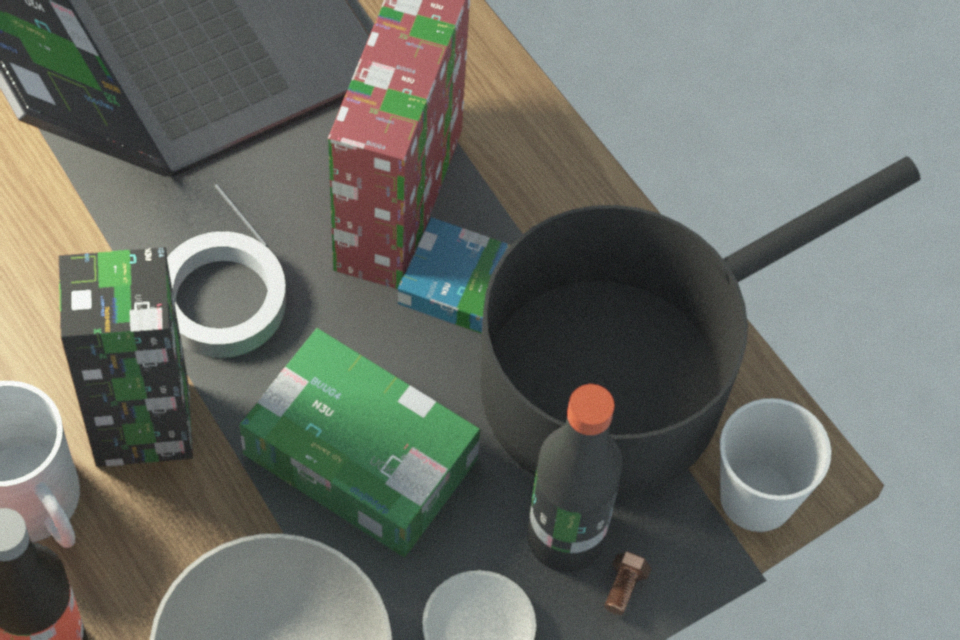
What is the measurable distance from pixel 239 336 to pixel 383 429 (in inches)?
6.00

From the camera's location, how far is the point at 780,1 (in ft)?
9.946

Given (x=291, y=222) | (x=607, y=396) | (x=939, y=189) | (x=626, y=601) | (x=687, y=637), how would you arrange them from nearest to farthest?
(x=607, y=396)
(x=626, y=601)
(x=291, y=222)
(x=687, y=637)
(x=939, y=189)

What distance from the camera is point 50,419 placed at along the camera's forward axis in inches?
65.00

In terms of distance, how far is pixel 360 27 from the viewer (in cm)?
190.5

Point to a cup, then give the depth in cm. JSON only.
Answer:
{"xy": [770, 462], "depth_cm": 172.6}

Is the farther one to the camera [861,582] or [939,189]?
[939,189]

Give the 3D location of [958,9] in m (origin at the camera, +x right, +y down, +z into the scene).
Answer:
(0.658, -0.427, 3.037)

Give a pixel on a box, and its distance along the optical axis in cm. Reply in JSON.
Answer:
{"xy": [126, 355], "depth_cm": 155.6}

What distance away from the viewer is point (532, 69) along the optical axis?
1.906 metres

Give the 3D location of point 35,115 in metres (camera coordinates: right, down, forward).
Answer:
(-0.336, -0.155, 1.671)

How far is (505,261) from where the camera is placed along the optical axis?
168.9 centimetres

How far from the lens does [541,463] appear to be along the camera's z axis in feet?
5.163

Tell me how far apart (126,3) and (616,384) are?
54.5cm

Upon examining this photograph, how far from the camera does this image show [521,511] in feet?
5.609

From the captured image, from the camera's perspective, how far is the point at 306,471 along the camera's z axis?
5.470 ft

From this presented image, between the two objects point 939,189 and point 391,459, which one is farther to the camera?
point 939,189

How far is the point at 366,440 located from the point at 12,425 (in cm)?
27.1

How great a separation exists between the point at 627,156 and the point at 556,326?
3.767ft
